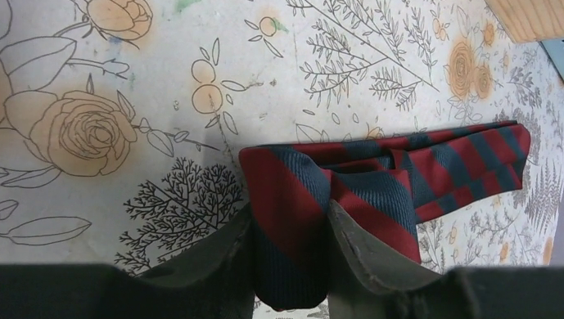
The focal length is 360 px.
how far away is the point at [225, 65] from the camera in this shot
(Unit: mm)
138
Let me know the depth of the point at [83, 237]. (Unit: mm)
112
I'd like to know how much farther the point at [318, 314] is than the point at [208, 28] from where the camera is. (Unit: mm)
53
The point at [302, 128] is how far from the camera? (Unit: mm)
166
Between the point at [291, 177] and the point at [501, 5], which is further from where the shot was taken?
point at [501, 5]
